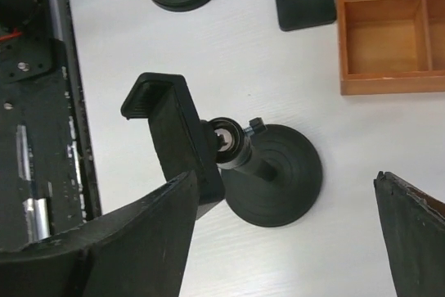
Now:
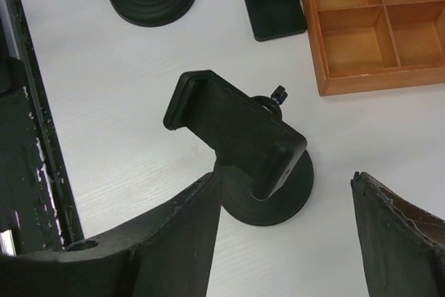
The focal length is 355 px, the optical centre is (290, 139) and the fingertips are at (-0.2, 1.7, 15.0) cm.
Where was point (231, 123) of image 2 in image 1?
[172, 140]
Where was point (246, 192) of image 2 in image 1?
[250, 190]
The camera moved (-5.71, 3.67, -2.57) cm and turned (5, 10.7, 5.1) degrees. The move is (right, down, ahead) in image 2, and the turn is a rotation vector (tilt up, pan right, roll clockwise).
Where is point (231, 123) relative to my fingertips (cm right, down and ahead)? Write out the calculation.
Match in image 1: (172, 140)
Lens distortion: small
Corrected for the turn = (172, 140) rotated by (-5, -10.7, -5.1) degrees = (94, 187)
Disparity in x = 94 - 231 = -137 px
Pixels from centre = 94 - 290 = -196 px
Depth = (focal length · move right - pixels from centre · move ahead) / disparity = (355 · (-5.71) - (-196) · (-2.57)) / (-137) = (-2027.05 - 503.72) / (-137) = -2530.77 / (-137) = 18.5 cm
Right of the camera = (x - centre x) · depth / focal length = (231 - 290) · 18.5 / 355 = -3.1 cm
Down from the camera = (y - centre y) · depth / focal length = (123 - 139) · 18.5 / 355 = -0.8 cm
From the fingertips = (right, down, depth) - fingertips = (-3.1, -0.8, 18.5) - (-0.2, 1.7, 15.0) = (-2.9, -2.5, 3.5) cm
Is that point where the fingertips would close? no
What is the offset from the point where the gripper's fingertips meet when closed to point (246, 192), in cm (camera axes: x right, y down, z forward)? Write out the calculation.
Match in image 1: (250, 190)
Lens distortion: small
Corrected for the turn = (250, 190) rotated by (-5, -10.7, -5.1) degrees = (186, 231)
Disparity in x = 186 - 246 = -60 px
Pixels from centre = 186 - 290 = -104 px
Depth = (focal length · move right - pixels from centre · move ahead) / disparity = (355 · (-5.71) - (-104) · (-2.57)) / (-60) = (-2027.05 - 267.28) / (-60) = -2294.33 / (-60) = 38.2 cm
Right of the camera = (x - centre x) · depth / focal length = (246 - 290) · 38.2 / 355 = -4.7 cm
Down from the camera = (y - centre y) · depth / focal length = (192 - 139) · 38.2 / 355 = 5.7 cm
From the fingertips = (right, down, depth) - fingertips = (-4.7, 5.7, 38.2) - (-0.2, 1.7, 15.0) = (-4.5, 4.0, 23.2) cm
Is that point where the fingertips would close? no
